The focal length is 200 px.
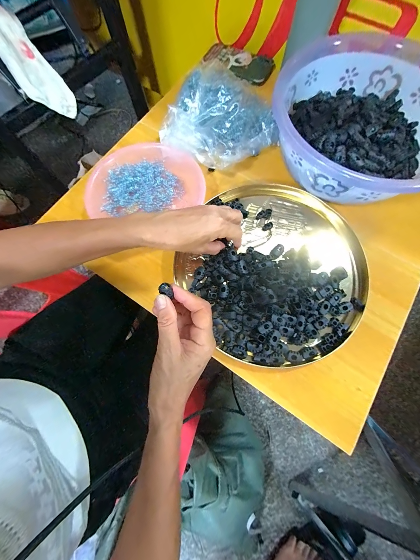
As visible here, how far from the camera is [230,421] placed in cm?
61.1

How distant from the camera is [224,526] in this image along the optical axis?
56.7cm

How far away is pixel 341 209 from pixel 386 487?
0.895 metres

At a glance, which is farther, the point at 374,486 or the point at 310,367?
the point at 374,486

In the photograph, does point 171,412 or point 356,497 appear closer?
point 171,412

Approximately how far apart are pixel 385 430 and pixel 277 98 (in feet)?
3.390

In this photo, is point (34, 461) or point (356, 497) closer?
point (34, 461)

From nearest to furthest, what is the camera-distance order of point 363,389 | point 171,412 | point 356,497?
point 171,412 < point 363,389 < point 356,497

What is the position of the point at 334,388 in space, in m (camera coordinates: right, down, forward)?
(0.173, 0.152, 0.276)

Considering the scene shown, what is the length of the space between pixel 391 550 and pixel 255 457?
0.511 meters

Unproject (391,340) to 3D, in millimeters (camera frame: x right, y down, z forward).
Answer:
(262, 87, 286)

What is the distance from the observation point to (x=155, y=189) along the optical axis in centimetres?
34.9

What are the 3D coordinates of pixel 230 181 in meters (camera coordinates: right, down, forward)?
(0.039, -0.184, 0.369)

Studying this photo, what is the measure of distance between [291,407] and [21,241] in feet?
1.310

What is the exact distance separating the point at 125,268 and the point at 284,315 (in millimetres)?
263

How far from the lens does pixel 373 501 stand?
0.611m

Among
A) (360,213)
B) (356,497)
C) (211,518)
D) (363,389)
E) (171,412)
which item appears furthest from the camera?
(356,497)

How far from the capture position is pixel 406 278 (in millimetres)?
303

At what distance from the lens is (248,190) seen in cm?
35.4

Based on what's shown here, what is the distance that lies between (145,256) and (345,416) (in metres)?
0.371

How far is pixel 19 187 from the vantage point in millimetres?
835

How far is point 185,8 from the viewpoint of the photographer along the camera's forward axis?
0.622m

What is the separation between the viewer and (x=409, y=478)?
60.6 cm
